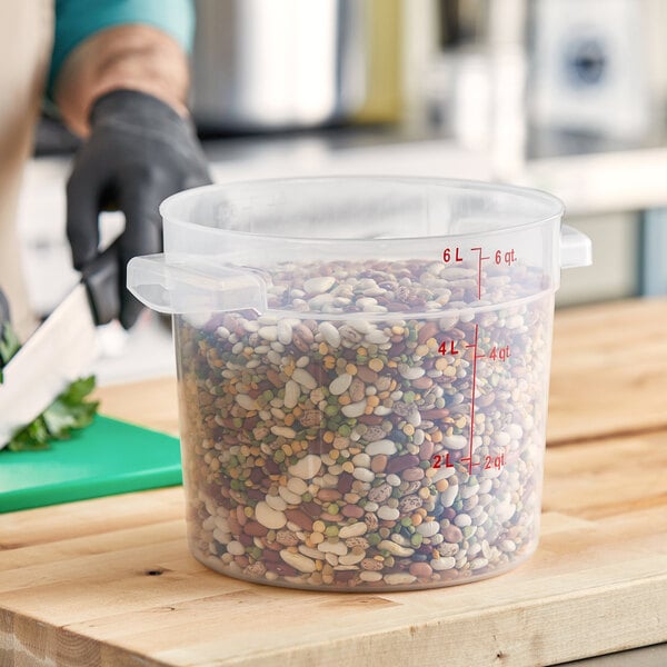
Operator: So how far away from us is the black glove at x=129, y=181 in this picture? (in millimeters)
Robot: 1504 millimeters
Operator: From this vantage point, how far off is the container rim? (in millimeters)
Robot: 1250 millimeters
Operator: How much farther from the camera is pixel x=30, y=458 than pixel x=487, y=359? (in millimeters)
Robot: 247 millimeters
